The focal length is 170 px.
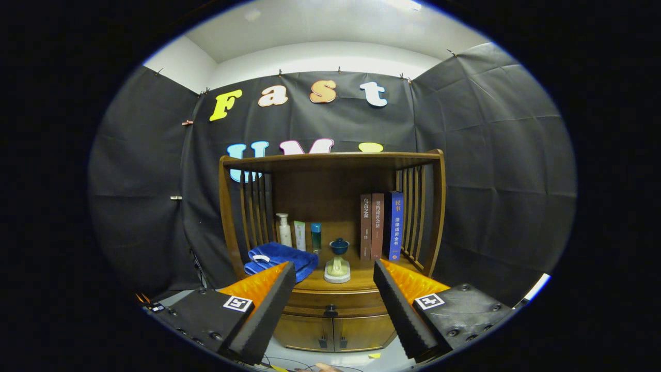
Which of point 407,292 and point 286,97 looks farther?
point 286,97

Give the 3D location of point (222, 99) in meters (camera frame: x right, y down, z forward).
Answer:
(-0.995, -0.949, 1.026)

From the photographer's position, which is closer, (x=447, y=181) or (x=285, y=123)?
(x=447, y=181)

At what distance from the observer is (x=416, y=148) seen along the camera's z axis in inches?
45.61

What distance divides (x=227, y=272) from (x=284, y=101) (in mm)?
1666

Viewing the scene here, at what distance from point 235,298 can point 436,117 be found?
1.383 m

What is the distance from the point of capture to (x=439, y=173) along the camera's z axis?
1.170 feet

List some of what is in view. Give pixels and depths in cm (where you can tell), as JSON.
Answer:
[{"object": "wooden drawer", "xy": [331, 300], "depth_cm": 35.4}, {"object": "countertop", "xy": [356, 282], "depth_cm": 40.6}, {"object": "folded blue towel", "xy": [282, 258]}, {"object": "pale stand", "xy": [338, 258], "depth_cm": 46.7}]

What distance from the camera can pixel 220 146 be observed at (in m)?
1.022

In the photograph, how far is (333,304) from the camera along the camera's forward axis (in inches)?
13.98

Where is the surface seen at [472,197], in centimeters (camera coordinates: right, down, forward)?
(71.0, 2.8, 65.8)

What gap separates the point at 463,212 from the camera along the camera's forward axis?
0.701 metres

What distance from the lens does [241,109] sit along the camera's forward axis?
1052 mm

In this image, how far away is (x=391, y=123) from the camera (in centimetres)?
115.7

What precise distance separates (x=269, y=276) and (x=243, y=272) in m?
0.395

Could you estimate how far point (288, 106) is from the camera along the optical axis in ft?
3.598

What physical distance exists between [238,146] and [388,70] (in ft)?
5.468

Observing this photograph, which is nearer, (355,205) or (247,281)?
(247,281)
